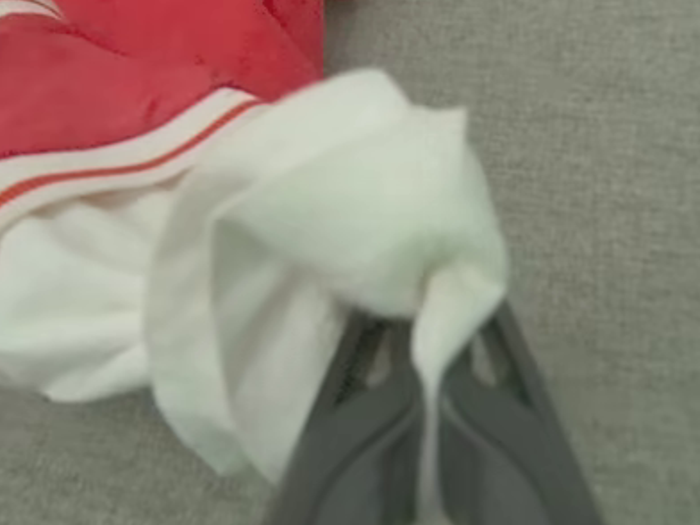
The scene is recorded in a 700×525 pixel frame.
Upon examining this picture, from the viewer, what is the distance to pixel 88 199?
0.131 metres

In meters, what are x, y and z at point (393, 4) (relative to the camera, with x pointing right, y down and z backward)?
(0.011, -0.064, -0.214)

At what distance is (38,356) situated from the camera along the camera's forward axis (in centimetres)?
12.3

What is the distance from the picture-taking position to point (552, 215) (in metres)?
0.170

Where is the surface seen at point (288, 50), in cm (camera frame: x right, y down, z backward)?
(-1.3, -4.5, -18.2)

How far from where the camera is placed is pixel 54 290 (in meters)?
0.122

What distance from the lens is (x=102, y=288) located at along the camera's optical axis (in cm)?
12.5

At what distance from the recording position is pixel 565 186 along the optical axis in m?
0.174

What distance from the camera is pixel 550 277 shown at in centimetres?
16.2

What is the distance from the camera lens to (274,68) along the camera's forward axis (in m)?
0.180

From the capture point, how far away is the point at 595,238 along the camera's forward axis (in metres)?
0.166
